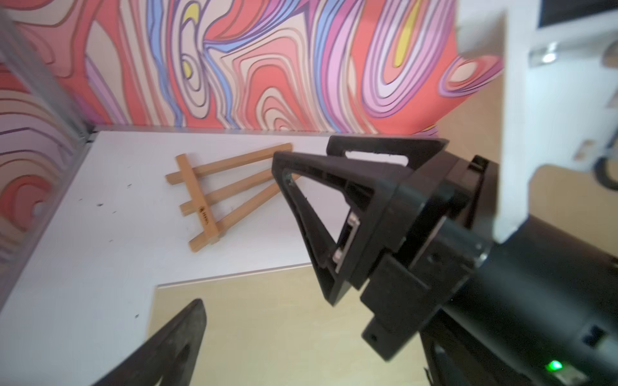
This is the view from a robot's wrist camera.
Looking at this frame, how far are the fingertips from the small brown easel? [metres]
0.359 metres

